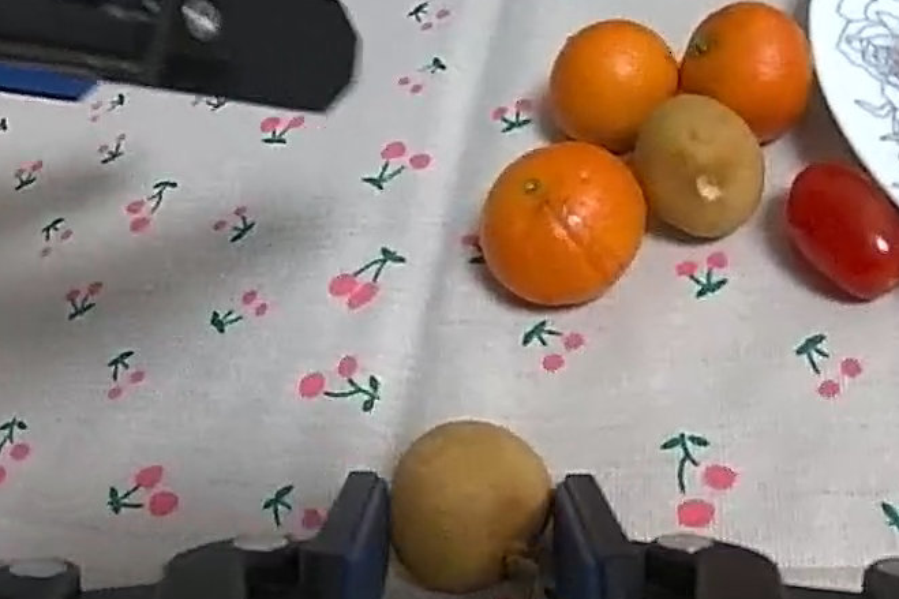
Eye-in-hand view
Would the left-right distance between the orange @ x=565, y=208 and the red tomato @ x=854, y=238 start shrinking if the orange @ x=565, y=208 rolled toward the left of the picture?
no
If we keep only the pixel columns to the left of the orange @ x=565, y=208's center, is the red tomato @ x=854, y=238's center kept?
no
